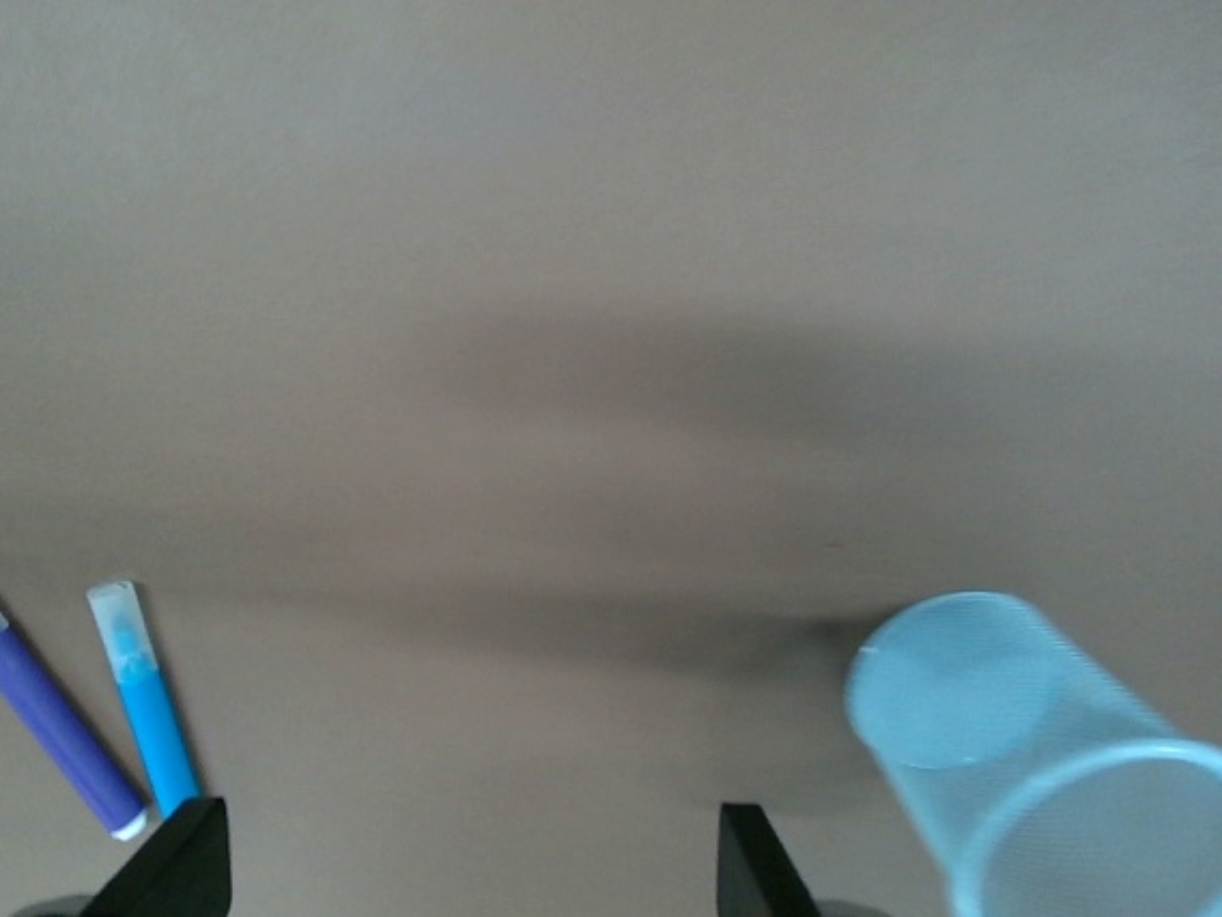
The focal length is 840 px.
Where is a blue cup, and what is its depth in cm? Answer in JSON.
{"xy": [1124, 849], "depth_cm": 27.6}
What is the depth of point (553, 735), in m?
0.33
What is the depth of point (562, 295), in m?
0.27
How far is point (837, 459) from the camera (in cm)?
29.1
